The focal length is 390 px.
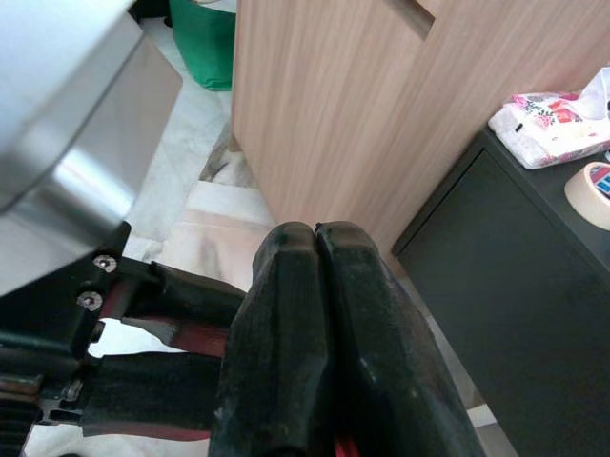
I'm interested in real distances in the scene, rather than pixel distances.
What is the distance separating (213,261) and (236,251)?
0.215 feet

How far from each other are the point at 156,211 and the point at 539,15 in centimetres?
90.3

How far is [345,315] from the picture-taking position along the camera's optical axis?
0.199ft

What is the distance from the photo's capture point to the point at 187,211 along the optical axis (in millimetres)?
1039

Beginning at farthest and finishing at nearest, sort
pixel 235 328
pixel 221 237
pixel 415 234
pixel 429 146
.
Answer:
1. pixel 221 237
2. pixel 415 234
3. pixel 429 146
4. pixel 235 328

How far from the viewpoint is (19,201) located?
6.3 centimetres

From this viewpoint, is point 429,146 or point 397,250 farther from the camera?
point 397,250

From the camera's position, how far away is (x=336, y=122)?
583 millimetres

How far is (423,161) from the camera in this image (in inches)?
22.86

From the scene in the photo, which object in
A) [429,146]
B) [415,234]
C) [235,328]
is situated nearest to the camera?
[235,328]

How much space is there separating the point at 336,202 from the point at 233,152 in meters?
0.647

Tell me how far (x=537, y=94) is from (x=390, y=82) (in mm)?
235

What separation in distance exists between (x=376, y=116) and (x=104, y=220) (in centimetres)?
45.6

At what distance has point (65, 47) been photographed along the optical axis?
0.063 m

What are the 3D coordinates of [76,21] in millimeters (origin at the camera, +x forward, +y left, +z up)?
(66, 39, 34)

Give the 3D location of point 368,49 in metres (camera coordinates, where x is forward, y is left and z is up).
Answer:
(0.475, -0.077, 0.214)

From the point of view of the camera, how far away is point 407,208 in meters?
0.687

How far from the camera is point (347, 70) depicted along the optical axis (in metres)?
0.526

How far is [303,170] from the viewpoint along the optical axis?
2.430 ft

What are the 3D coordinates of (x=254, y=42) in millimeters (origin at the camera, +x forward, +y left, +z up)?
(811, 109, 381)

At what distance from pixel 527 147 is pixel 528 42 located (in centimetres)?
12.8

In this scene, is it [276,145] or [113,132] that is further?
[276,145]

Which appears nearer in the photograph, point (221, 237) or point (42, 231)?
point (42, 231)
